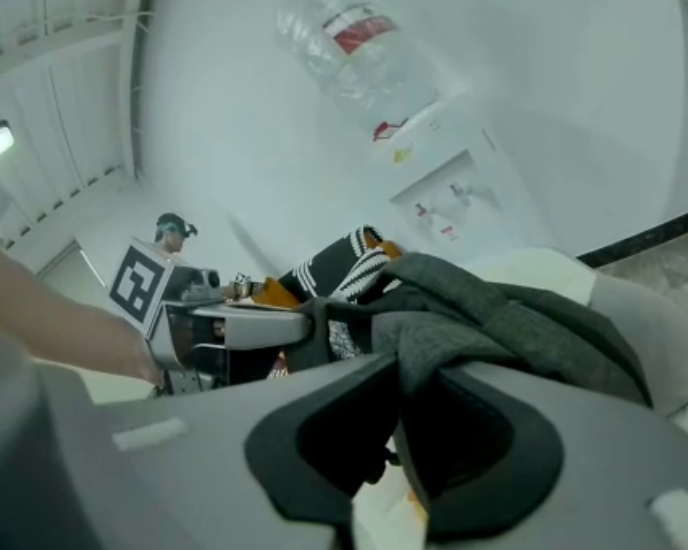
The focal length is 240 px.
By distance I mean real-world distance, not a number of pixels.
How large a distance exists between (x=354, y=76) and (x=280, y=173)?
2.708 feet

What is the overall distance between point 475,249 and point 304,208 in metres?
0.939

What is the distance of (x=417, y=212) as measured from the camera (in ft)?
1.860

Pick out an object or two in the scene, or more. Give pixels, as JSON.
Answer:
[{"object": "backpack", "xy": [514, 318]}]

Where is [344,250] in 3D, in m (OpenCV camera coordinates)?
(0.002, -0.120, 1.240)

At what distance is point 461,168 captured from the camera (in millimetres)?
437

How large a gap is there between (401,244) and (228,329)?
0.961 metres

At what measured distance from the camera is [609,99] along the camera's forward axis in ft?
0.949

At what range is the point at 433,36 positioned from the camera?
1.501 ft

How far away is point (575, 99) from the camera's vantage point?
0.353 meters

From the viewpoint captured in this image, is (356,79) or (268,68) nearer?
(356,79)

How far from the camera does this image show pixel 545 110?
42.6 cm

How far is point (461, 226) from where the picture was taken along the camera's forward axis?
1.810 feet

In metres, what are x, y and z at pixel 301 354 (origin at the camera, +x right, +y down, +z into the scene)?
(-0.040, 0.072, 0.229)

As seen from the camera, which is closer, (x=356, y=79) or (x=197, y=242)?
(x=356, y=79)

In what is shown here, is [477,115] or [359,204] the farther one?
[359,204]

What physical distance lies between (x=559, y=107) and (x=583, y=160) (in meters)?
0.185

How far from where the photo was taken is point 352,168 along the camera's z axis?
938 millimetres
